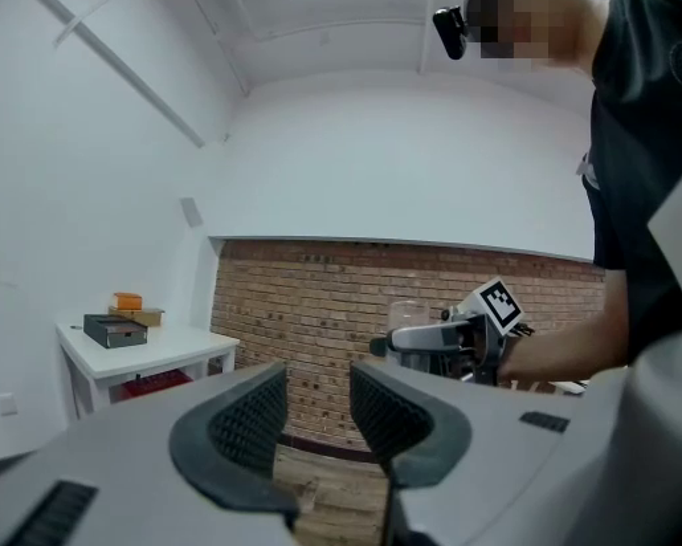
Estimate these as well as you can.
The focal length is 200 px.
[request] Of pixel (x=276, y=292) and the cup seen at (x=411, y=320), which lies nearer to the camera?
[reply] The cup seen at (x=411, y=320)
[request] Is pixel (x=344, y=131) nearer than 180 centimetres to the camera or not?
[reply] Yep
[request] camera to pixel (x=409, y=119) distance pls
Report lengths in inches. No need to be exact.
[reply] Around 47 inches
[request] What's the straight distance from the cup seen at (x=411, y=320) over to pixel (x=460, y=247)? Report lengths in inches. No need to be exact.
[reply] Around 41 inches
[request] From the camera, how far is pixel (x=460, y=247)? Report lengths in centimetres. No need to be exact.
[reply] Around 108 centimetres
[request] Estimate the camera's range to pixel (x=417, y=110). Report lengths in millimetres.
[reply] Around 1204 millimetres
